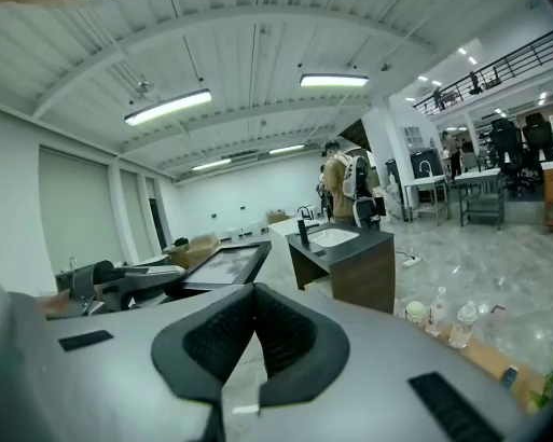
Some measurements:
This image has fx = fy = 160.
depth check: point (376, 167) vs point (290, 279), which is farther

point (376, 167)

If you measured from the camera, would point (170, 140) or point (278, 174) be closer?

point (170, 140)

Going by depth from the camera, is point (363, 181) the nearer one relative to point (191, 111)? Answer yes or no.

yes

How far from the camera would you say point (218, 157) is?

approx. 421 cm

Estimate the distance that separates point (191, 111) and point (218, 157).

approx. 210 cm

